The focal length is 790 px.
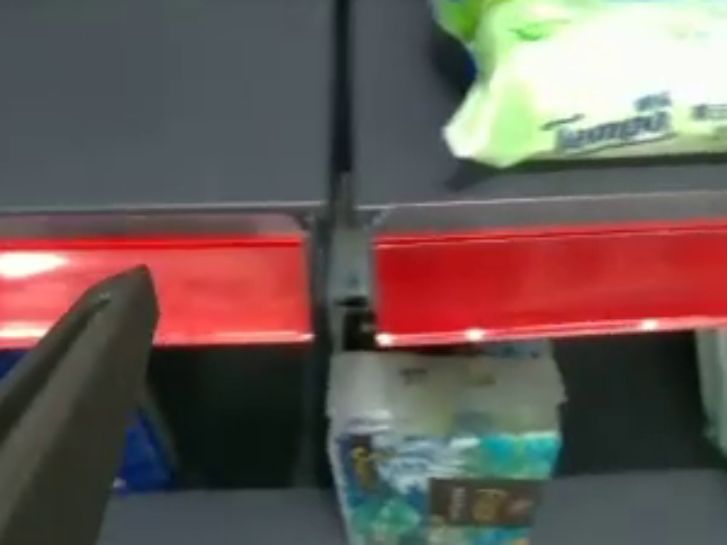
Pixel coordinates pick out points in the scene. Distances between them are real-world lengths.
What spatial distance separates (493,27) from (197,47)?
0.423 ft

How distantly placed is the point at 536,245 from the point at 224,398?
1.567 ft

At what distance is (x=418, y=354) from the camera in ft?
1.51

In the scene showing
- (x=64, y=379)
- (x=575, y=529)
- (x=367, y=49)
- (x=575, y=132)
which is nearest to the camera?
(x=64, y=379)

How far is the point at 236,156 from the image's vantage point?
281 millimetres

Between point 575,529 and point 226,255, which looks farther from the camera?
point 575,529

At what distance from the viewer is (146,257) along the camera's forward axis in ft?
0.87

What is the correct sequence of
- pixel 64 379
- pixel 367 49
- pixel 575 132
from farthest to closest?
pixel 367 49, pixel 575 132, pixel 64 379

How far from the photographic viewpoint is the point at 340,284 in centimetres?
26.7

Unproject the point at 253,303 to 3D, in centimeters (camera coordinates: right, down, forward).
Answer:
(-3.6, 1.1, 26.7)

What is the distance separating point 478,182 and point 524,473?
0.27 m

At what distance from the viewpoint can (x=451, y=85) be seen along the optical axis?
1.000 feet

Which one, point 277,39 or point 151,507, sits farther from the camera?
point 151,507

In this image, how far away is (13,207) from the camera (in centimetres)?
27.0

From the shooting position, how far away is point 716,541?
601 mm

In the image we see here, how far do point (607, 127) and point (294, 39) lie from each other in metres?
0.14

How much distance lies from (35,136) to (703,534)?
556 mm

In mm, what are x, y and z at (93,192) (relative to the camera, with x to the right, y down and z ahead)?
(-89, -26, 273)

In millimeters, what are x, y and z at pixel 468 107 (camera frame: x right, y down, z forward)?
(34, -51, 251)

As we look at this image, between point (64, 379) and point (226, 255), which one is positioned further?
point (226, 255)

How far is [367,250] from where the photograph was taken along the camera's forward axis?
26.5 cm

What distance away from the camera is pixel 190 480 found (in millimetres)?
651

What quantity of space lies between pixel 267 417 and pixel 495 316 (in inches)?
17.38
